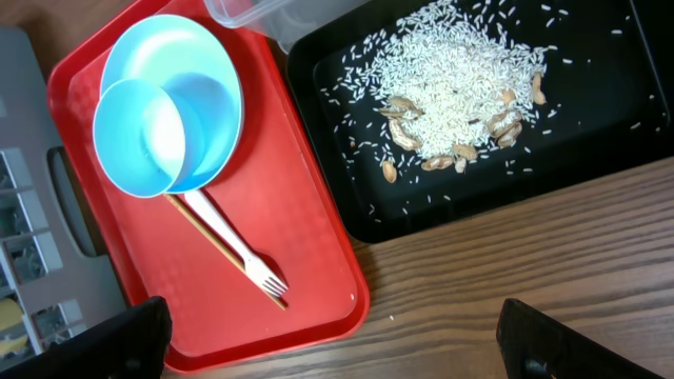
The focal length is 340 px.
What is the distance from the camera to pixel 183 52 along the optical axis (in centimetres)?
36.0

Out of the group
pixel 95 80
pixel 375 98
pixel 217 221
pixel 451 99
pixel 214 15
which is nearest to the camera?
pixel 214 15

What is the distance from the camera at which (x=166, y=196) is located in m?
0.392

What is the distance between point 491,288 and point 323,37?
0.873 feet

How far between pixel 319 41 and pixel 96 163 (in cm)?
33.0

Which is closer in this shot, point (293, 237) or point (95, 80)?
point (293, 237)

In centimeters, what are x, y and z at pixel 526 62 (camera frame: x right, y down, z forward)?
(15.4, -10.0, 27.0)

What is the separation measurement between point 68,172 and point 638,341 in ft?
2.042

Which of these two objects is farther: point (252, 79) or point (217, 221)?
point (217, 221)

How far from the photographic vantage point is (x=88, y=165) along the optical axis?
426 millimetres

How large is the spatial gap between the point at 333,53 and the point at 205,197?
0.205 m

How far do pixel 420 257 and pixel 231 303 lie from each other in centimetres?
22.4

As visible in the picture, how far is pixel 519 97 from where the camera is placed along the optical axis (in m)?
0.275

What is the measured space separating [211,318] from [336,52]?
0.331m

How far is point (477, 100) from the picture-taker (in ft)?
0.926

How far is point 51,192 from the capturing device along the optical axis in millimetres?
406

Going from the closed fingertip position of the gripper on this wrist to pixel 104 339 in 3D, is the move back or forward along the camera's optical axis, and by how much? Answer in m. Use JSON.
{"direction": "back", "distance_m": 0.026}

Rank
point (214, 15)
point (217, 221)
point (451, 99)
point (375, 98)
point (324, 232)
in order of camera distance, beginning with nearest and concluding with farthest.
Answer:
1. point (214, 15)
2. point (451, 99)
3. point (375, 98)
4. point (324, 232)
5. point (217, 221)

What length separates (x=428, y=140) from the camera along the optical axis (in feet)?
0.983

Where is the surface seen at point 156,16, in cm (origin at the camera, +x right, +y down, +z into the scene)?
(-18.1, -17.7, 34.7)

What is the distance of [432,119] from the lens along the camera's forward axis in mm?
295

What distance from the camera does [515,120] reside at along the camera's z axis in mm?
275

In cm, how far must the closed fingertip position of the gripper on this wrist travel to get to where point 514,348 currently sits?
4.8

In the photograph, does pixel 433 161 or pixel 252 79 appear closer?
pixel 433 161

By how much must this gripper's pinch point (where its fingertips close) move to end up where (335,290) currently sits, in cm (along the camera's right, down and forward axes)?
(0.2, 6.9, 25.6)

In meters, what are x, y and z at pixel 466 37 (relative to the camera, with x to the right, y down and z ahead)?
(0.110, -0.125, 0.281)

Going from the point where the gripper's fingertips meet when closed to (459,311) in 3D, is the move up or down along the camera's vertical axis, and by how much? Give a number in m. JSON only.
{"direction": "down", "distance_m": 0.080}
